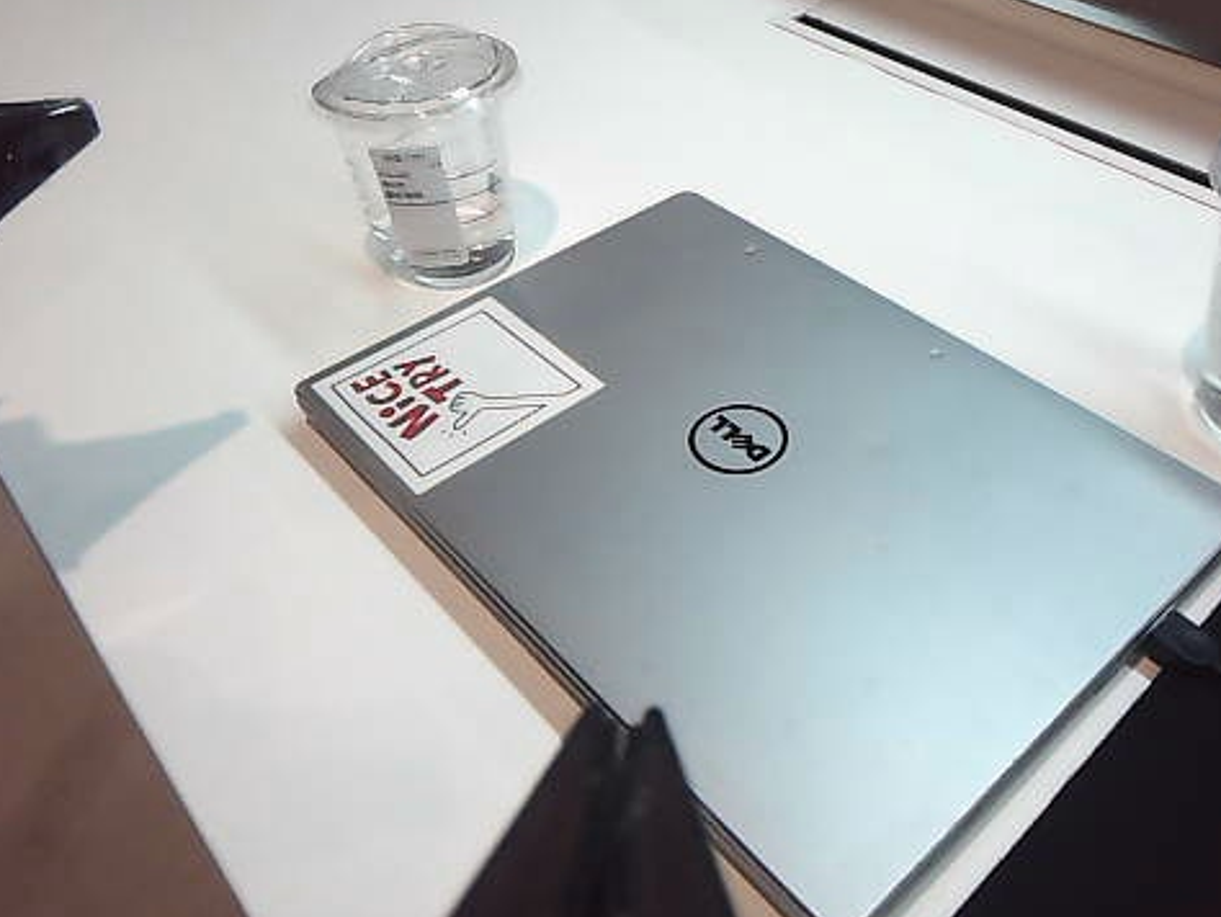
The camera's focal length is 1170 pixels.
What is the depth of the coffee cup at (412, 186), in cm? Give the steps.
True size ~ 12.5 cm
Edge pixels: (411, 279), (415, 24)
Size in pixels = sqrt((415 - 411)**2 + (279 - 24)**2) = 255 px
Depth = focal length * true size / size in pixels = 1170 * 12.5 / 255 = 57.4 cm
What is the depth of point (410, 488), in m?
0.455
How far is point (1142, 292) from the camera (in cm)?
57.6
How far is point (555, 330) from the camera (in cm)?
53.1
